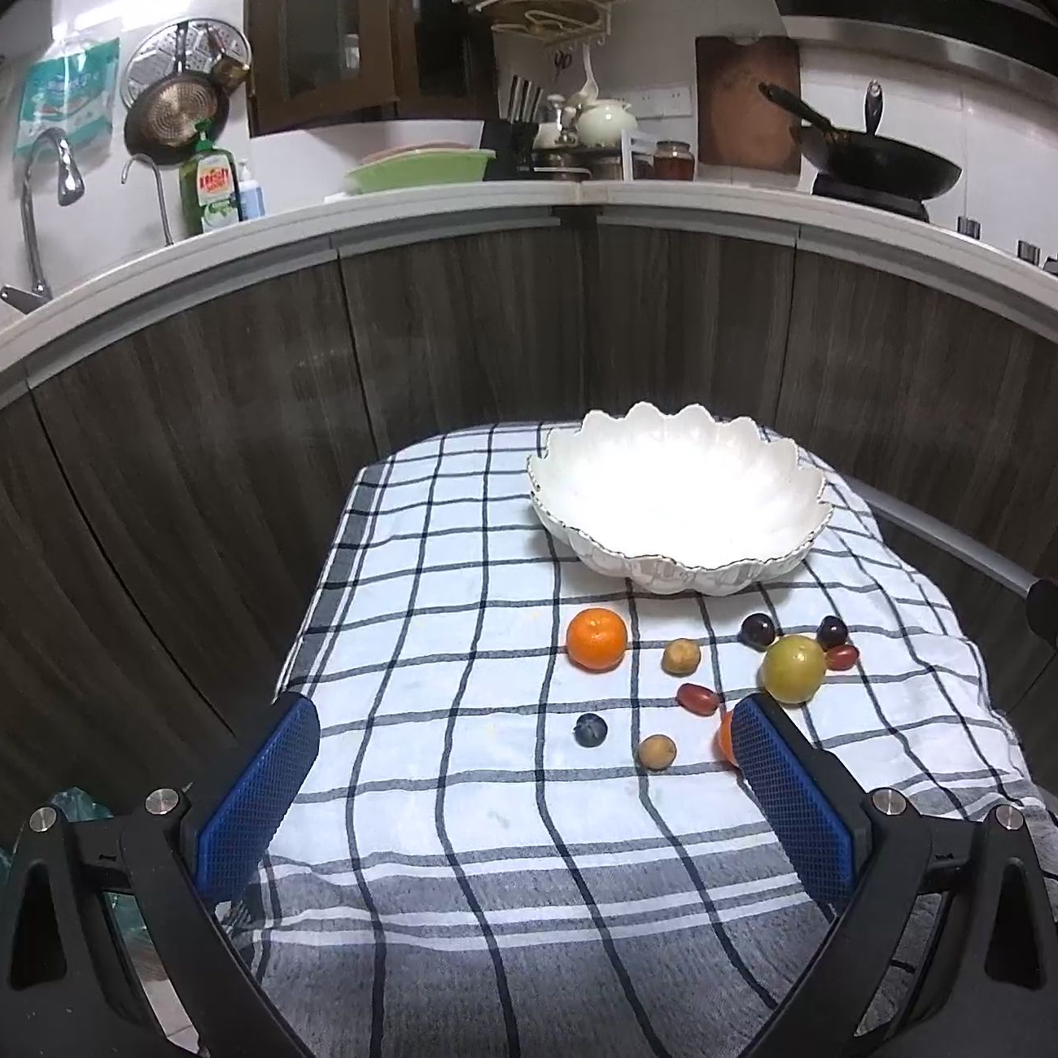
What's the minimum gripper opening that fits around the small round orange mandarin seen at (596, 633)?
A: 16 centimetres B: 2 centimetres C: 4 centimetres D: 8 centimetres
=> C: 4 centimetres
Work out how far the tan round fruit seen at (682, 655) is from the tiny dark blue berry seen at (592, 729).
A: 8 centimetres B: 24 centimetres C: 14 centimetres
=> A: 8 centimetres
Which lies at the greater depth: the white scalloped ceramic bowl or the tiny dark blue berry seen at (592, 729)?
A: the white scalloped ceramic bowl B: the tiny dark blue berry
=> A: the white scalloped ceramic bowl
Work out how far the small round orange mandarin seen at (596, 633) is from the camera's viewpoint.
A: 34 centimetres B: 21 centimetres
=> A: 34 centimetres
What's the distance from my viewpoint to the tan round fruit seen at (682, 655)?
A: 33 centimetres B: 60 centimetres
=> A: 33 centimetres
